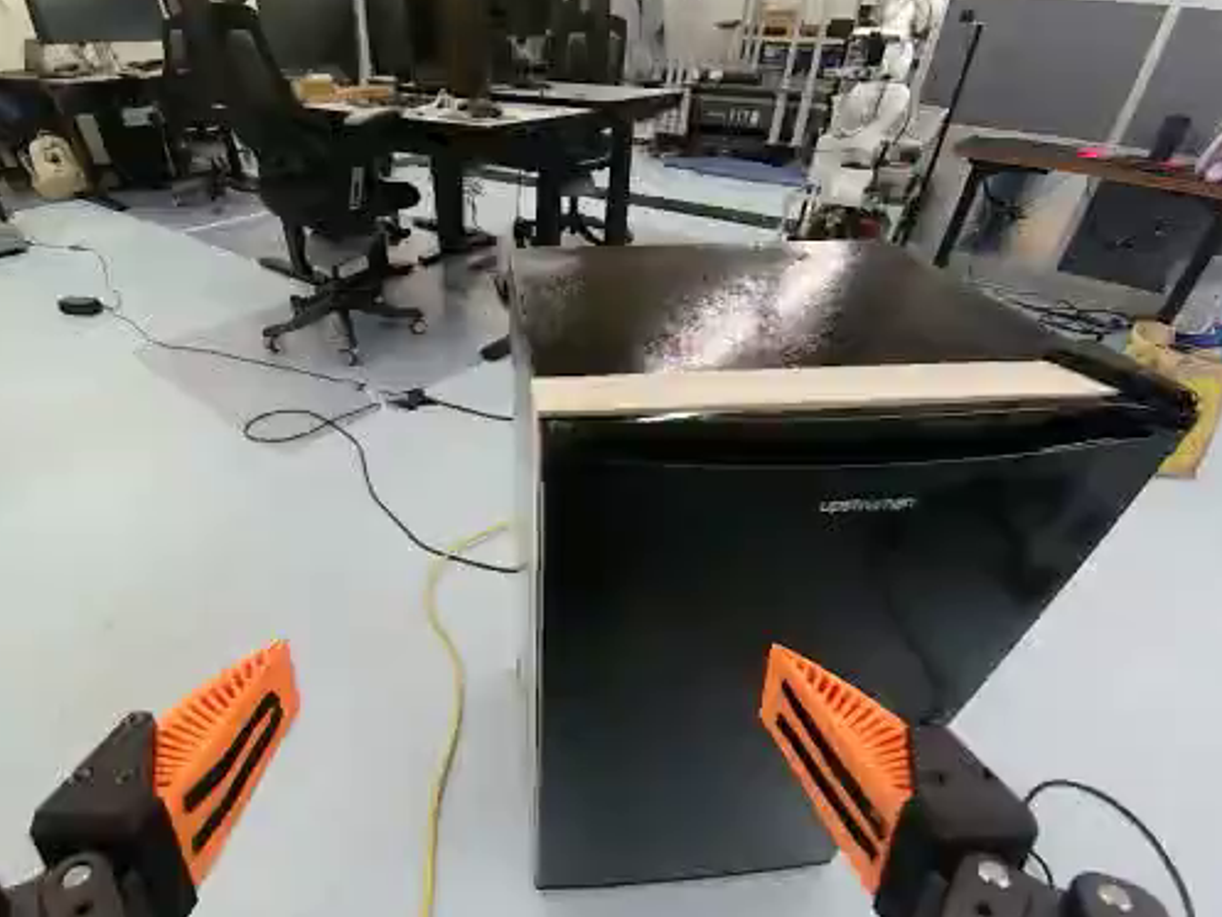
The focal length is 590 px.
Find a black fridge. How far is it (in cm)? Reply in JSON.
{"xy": [682, 657], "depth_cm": 52.4}
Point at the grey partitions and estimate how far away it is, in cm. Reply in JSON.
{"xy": [1060, 82], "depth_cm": 232.1}
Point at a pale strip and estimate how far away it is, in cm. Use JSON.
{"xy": [802, 392], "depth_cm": 41.6}
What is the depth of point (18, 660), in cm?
120.9
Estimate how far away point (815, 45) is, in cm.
474.3
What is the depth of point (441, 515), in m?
1.56
